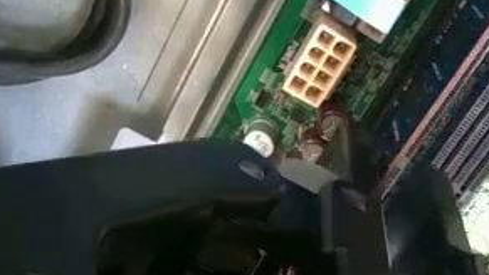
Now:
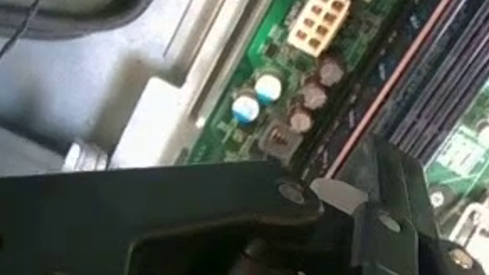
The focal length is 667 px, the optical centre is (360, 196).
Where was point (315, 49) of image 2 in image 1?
[315, 99]
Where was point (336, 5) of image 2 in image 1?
[340, 48]
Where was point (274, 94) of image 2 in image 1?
[266, 151]
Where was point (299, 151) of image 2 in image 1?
hidden
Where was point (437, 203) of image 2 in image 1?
hidden
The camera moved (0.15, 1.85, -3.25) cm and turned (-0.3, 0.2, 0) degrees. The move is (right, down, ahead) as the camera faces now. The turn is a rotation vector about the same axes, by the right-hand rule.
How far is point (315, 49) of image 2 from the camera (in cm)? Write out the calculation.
Match in image 1: (315, 99)
Lens distortion: small
Without the rotation = (315, 99) rotated by (0.3, -0.2, 0) degrees = (313, 95)
Disparity in y = 95 - 49 = 46 px
Pixels from centre = 95 - 196 = -101 px
Depth = (focal length * move down - pixels from centre * move ahead) / disparity = (667 * 1.85 - (-101) * (-3.25)) / 46 = (1233.95 - 328.25) / 46 = 905.7 / 46 = 19.7 cm
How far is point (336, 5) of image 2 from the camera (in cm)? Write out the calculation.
Match in image 1: (340, 48)
Lens distortion: small
Without the rotation = (340, 48) rotated by (0.3, -0.2, 0) degrees = (338, 44)
Disparity in y = 44 - 5 = 39 px
Pixels from centre = 44 - 196 = -152 px
Depth = (focal length * move down - pixels from centre * move ahead) / disparity = (667 * 1.85 - (-152) * (-3.25)) / 39 = (1233.95 - 494) / 39 = 739.95 / 39 = 19.0 cm
